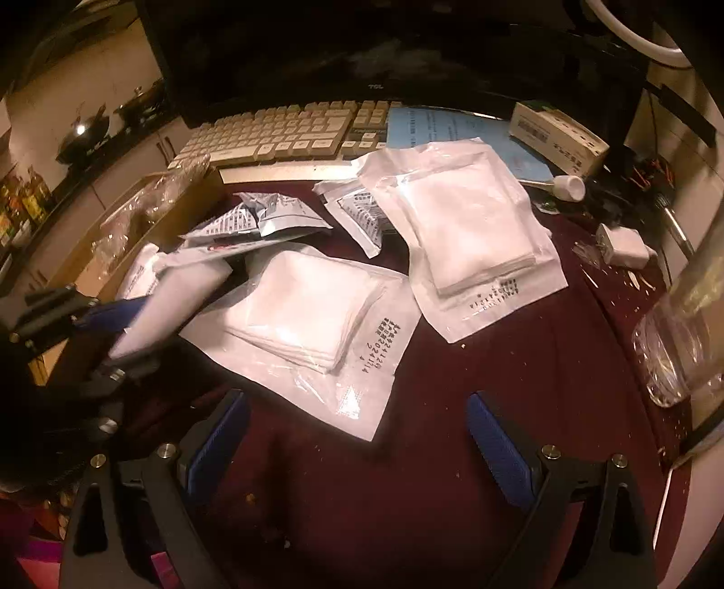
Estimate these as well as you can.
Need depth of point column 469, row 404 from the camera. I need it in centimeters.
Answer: The distance from the camera to point column 469, row 404 is 10.8 centimeters.
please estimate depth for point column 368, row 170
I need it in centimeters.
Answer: From the lens, point column 368, row 170 is about 17.0 centimeters away.
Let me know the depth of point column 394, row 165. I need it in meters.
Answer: In camera coordinates, point column 394, row 165 has a depth of 0.171 meters.
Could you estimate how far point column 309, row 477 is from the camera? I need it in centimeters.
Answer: Measured from the camera, point column 309, row 477 is 11.9 centimeters away.
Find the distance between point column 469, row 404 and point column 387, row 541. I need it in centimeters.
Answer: The distance from point column 469, row 404 to point column 387, row 541 is 7.7 centimeters.
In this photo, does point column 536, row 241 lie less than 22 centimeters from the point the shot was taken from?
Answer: Yes.
